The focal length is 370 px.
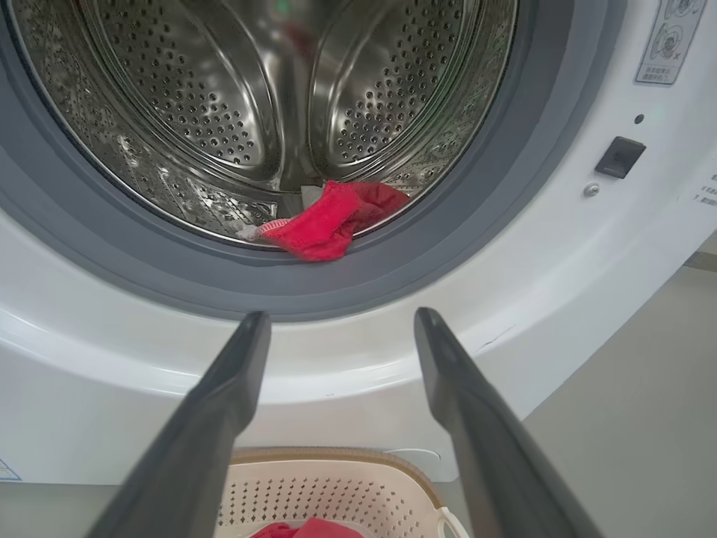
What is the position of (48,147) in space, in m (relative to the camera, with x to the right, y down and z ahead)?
(-0.192, -0.076, 0.213)

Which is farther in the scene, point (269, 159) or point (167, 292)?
point (269, 159)

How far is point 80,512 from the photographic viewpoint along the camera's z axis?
14.66 inches

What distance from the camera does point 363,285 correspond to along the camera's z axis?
265 mm

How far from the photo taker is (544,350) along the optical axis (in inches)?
12.44

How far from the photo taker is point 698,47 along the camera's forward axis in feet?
0.628

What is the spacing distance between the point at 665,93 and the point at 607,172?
0.049 metres

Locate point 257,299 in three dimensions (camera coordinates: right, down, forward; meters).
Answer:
(-0.074, 0.023, 0.260)

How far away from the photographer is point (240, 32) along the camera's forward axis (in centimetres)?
46.4

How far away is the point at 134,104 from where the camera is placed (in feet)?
1.654

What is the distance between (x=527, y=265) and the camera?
0.898 ft

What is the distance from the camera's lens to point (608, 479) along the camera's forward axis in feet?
1.984

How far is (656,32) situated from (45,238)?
13.66 inches

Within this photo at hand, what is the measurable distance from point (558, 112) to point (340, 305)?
18.0 cm

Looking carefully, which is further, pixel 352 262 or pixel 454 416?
pixel 352 262

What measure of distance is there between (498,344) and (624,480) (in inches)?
22.03

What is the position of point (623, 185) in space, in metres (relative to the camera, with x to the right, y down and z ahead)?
(0.170, -0.053, 0.239)

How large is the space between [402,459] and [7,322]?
0.368 metres

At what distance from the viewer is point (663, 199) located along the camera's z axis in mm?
233

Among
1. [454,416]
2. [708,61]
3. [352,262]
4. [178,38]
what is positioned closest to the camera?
[454,416]

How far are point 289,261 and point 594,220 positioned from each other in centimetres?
22.5

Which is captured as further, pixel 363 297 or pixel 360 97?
pixel 360 97

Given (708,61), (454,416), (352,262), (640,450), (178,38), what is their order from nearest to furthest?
(454,416)
(708,61)
(352,262)
(178,38)
(640,450)
